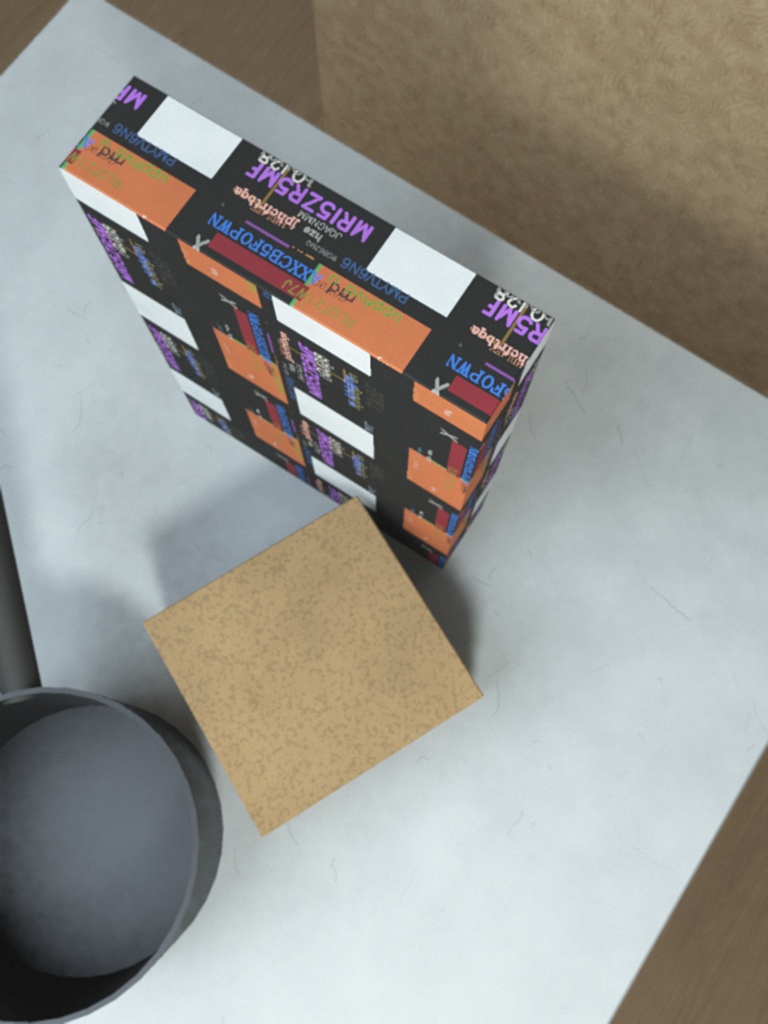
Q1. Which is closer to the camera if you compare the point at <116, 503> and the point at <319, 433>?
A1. The point at <319, 433> is closer to the camera.

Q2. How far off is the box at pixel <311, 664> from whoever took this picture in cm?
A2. The depth is 54.0 centimetres.

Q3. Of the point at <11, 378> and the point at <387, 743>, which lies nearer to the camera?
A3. The nearer one is the point at <387, 743>.

